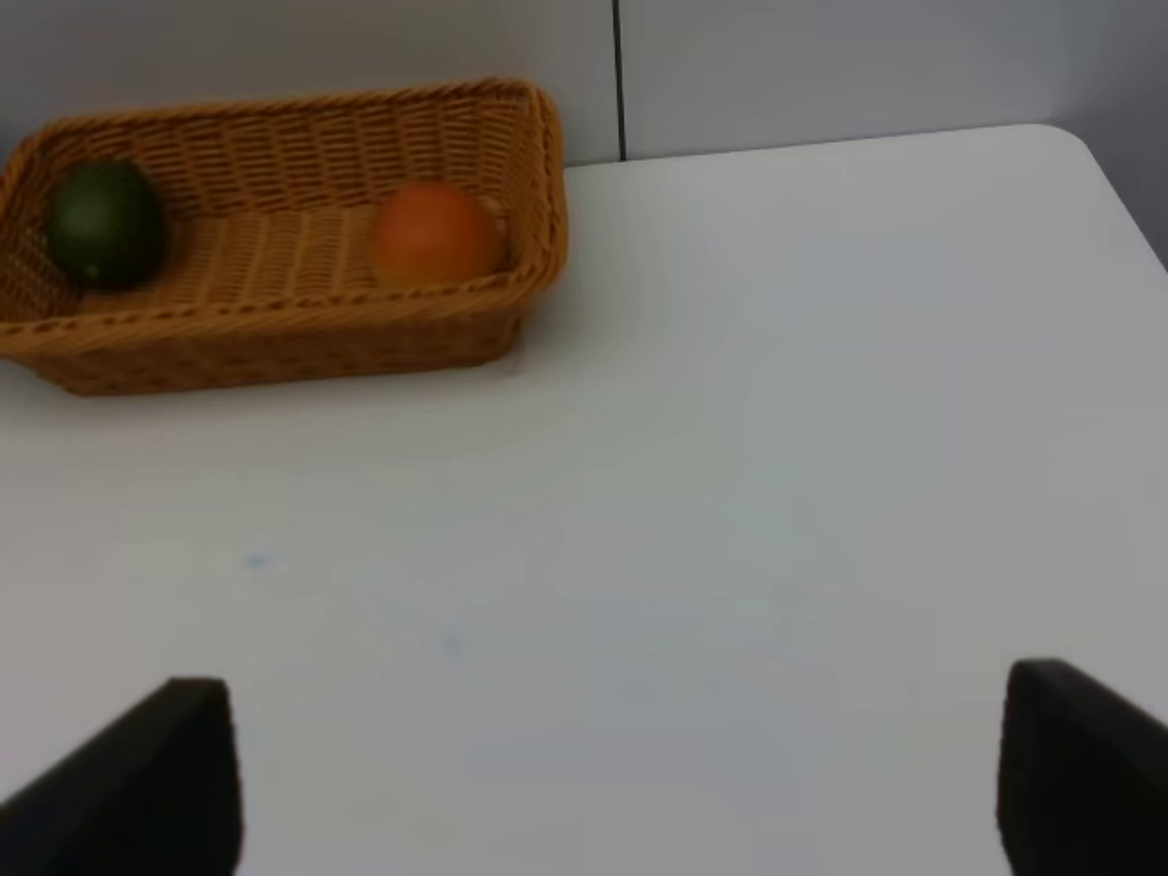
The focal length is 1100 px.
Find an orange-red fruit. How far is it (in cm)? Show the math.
Pixel: (435, 232)
Edge pixels: (371, 238), (496, 229)
Size in pixels = √((496 − 371)² + (238 − 229)²) = 125 px
Real size ≈ 6.3 cm
Depth = focal length × real size ÷ size in pixels = 1100 × 6.3 ÷ 125 = 55.4 cm
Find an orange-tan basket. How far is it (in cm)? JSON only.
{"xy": [274, 338], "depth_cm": 50.5}
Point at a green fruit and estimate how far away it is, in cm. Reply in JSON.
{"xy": [104, 223], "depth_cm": 56.7}
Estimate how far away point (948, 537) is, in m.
0.463
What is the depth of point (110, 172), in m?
0.579
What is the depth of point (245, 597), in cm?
46.8
